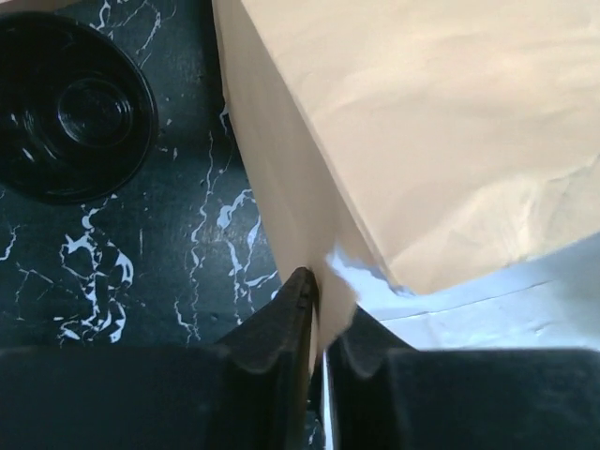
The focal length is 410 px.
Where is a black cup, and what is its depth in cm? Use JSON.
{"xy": [50, 103], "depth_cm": 26.0}
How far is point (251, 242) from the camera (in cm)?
35.1
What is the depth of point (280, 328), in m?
0.089
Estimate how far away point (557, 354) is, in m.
0.033
